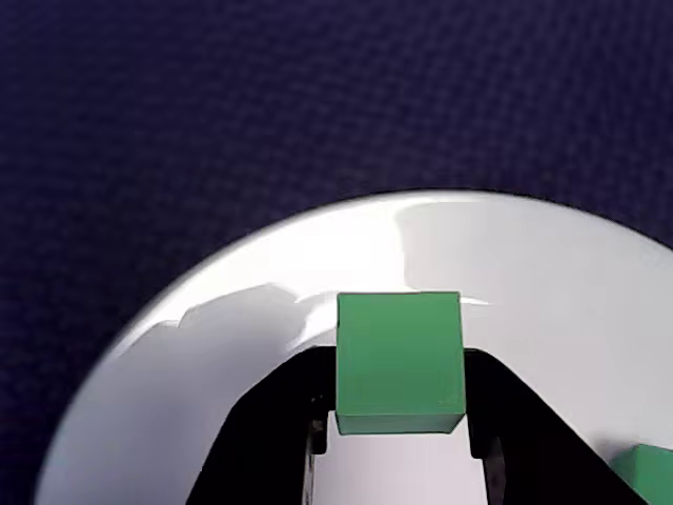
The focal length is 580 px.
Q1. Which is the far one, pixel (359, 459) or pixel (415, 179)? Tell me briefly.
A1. In this photo, of pixel (359, 459) and pixel (415, 179), the more distant one is pixel (415, 179).

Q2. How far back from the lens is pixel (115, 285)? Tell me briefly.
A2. Looking through the camera, pixel (115, 285) is about 173 millimetres away.

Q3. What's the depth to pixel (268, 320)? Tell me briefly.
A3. The distance between the lens and pixel (268, 320) is 157 millimetres.

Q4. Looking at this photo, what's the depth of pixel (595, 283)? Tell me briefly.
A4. The z-distance from the camera to pixel (595, 283) is 175 millimetres.

